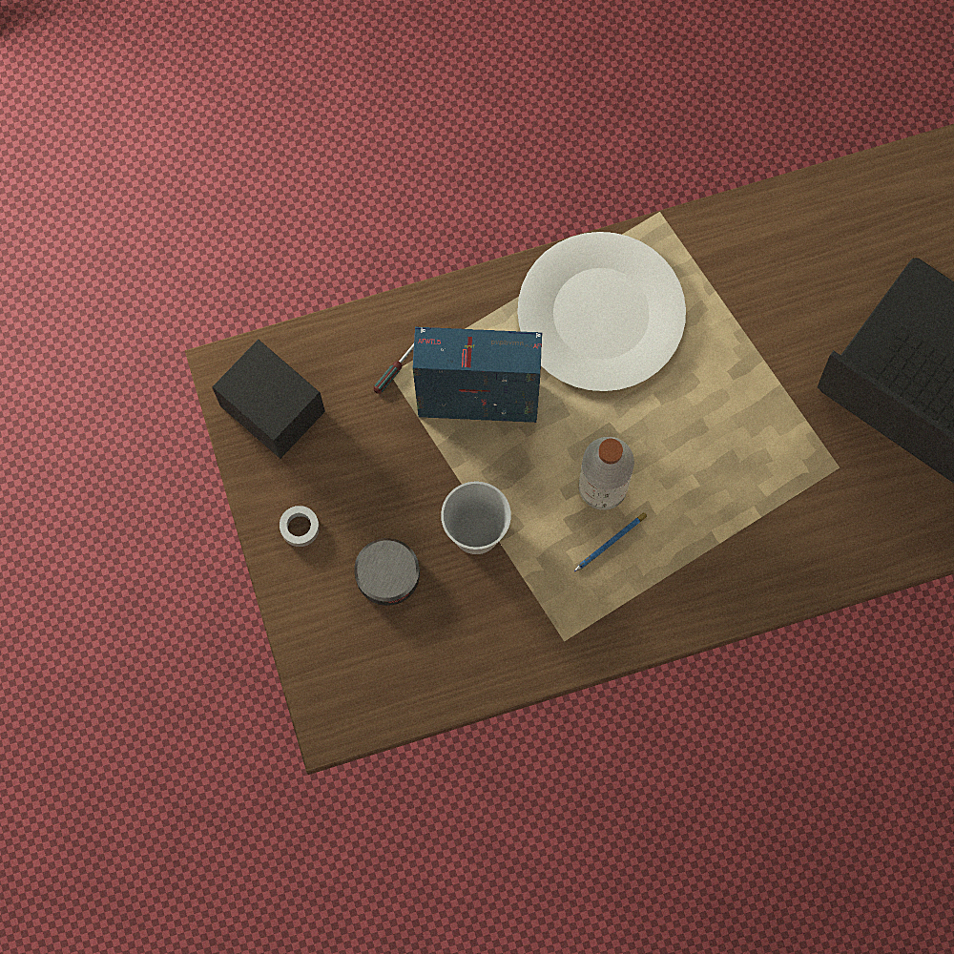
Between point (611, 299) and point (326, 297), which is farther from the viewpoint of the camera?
point (326, 297)

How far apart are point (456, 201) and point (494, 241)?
0.10 m

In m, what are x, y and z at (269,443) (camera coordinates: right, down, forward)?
(-0.274, -0.045, 2.722)

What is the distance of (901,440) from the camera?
272.9 centimetres

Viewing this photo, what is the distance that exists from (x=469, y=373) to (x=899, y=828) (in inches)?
47.98

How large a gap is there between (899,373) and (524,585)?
58.4 cm

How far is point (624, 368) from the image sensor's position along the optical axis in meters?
2.79

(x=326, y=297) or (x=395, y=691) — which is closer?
(x=395, y=691)

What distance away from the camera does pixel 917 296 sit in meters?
2.81

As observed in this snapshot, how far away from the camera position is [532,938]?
3268 mm

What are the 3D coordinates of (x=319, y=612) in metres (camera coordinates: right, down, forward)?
(-0.208, 0.179, 2.713)

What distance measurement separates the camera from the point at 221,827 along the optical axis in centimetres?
331.5

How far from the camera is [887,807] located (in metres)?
3.32

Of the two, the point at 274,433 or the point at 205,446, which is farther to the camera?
the point at 205,446

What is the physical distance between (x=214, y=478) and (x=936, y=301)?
1277 mm

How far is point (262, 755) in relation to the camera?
10.972ft

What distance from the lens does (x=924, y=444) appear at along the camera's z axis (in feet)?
8.72

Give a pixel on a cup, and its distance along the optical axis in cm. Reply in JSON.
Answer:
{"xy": [475, 516], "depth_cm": 274.0}
